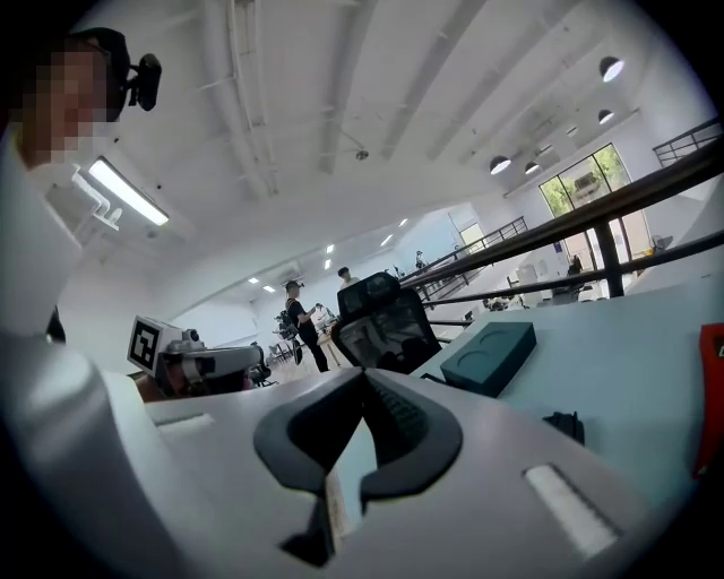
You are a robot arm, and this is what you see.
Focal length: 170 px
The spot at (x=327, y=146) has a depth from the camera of 252 cm.
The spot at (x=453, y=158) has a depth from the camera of 401 cm.
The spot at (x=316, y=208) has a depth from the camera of 300 cm.
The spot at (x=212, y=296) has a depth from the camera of 232 cm.
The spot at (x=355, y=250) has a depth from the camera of 590 cm.
